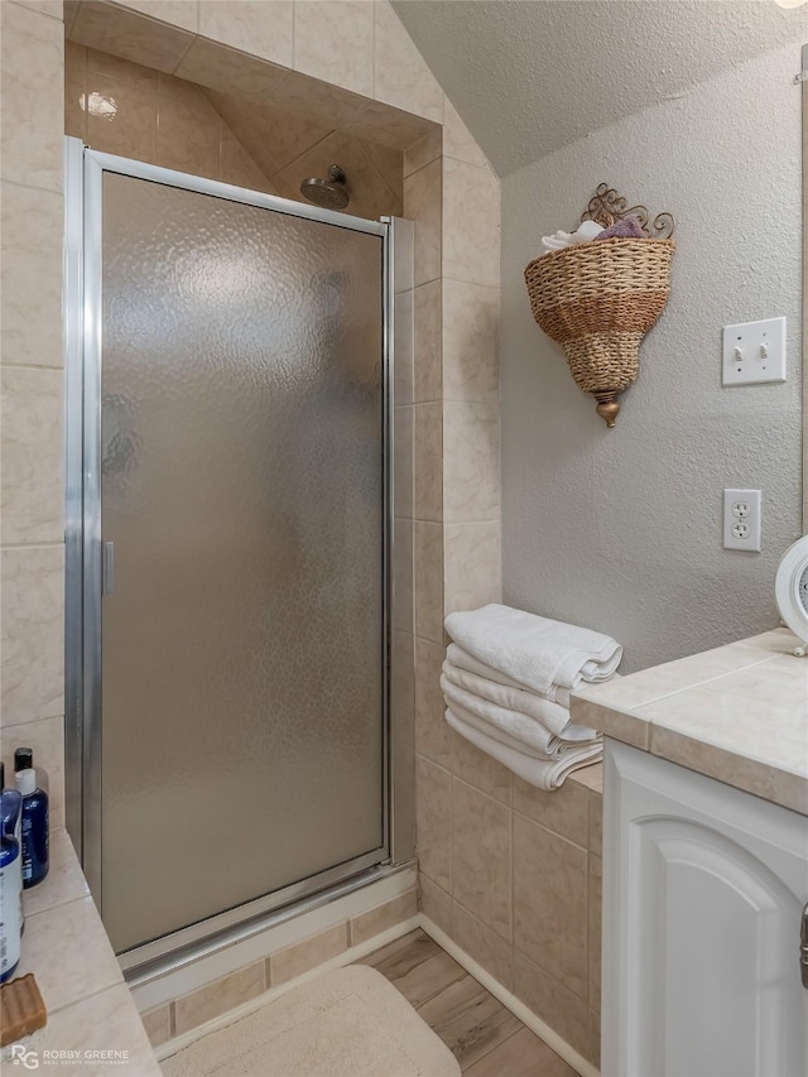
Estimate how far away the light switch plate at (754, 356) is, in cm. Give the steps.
Edges: (754, 321), (754, 385)
Real size ~ 11.4 cm
Size in pixels = 385 - 321 = 64 px
Focal length ~ 670 px
Depth = focal length * real size / size in pixels = 670 * 11.4 / 64 = 119.3 cm
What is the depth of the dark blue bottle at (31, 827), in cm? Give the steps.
Edges: (27, 747), (38, 884)
Real size ~ 23.1 cm
Size in pixels = sqrt((38 - 27)**2 + (884 - 747)**2) = 137 px
Depth = focal length * real size / size in pixels = 670 * 23.1 / 137 = 113.0 cm
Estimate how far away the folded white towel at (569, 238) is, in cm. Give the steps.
Edges: (543, 248), (602, 226)
Real size ~ 12.6 cm
Size in pixels = sqrt((602 - 543)**2 + (248 - 226)**2) = 63 px
Depth = focal length * real size / size in pixels = 670 * 12.6 / 63 = 134.0 cm
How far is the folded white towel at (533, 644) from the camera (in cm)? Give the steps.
Edges: (445, 628), (612, 675)
Real size ~ 36.3 cm
Size in pixels = sqrt((612 - 445)**2 + (675 - 628)**2) = 173 px
Depth = focal length * real size / size in pixels = 670 * 36.3 / 173 = 140.6 cm
